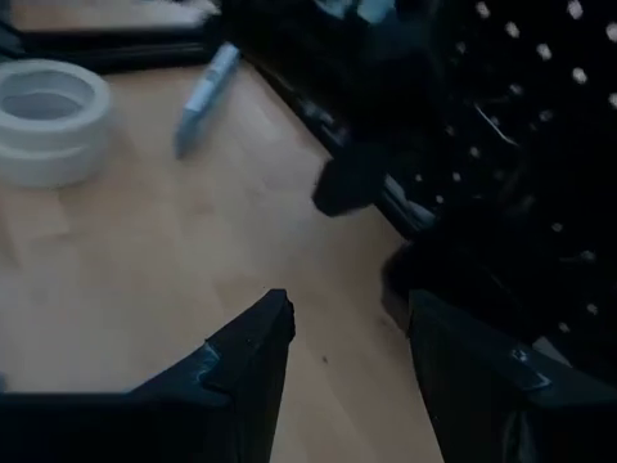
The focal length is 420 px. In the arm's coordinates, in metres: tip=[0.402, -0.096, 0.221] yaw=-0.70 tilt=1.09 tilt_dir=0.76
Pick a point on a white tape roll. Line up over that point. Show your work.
White tape roll: at (39, 102)
Spot straight below the gripper: below the picture
Offset right in the picture ≈ -0.245 m
Offset up in the picture ≈ 0.305 m
Picture right, in the arm's axes = (cos(yaw), sin(yaw)) = (cos(-0.70), sin(-0.70)) = (0.765, -0.644)
Picture up, in the arm's axes = (-sin(yaw), cos(yaw)) = (0.644, 0.765)
Move = offset right × picture right + offset up × picture up = -0.245 × (0.765, -0.644) + 0.305 × (0.644, 0.765) = (0.009, 0.391) m
Goal = tip + move = (0.402, -0.096) + (0.009, 0.391) = (0.411, 0.295) m
Distance to move = √(0.009² + 0.391²) = 0.391 m
Lined up already (within 0.02 m)? 0.391 ≥ 0.02, so no
